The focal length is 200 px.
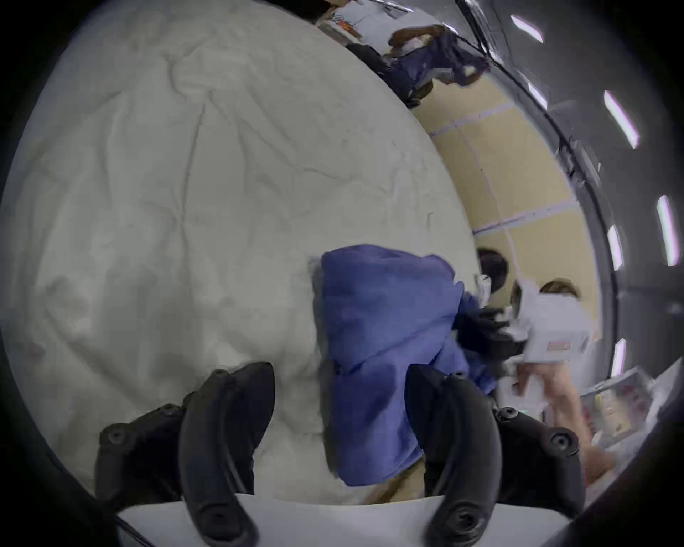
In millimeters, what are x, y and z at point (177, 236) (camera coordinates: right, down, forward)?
(-74, -17, 70)

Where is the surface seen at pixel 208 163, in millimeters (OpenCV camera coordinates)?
(-74, -61, 85)

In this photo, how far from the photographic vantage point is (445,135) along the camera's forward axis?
1.373 m

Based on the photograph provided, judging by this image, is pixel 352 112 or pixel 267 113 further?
pixel 352 112

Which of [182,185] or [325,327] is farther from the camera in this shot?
[325,327]

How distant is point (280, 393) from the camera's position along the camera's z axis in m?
0.090

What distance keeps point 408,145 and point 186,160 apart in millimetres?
491

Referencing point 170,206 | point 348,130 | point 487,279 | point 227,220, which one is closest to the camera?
point 170,206

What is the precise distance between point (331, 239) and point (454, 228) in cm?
54.4

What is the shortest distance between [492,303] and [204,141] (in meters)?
1.622

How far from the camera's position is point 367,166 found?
0.214 metres

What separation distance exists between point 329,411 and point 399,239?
0.618 feet

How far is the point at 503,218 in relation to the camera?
1.131 m

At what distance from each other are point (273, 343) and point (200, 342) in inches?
1.43

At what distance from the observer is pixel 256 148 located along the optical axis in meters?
0.110

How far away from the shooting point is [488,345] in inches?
7.58

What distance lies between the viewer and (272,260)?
0.105 metres

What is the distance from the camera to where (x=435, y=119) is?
1411mm

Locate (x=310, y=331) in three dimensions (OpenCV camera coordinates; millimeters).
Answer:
(-18, 33, 112)

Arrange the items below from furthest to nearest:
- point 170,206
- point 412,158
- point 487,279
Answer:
point 487,279
point 412,158
point 170,206

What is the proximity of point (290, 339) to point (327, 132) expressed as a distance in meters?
0.193

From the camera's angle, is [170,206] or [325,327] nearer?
[170,206]

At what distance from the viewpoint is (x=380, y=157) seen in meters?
0.251
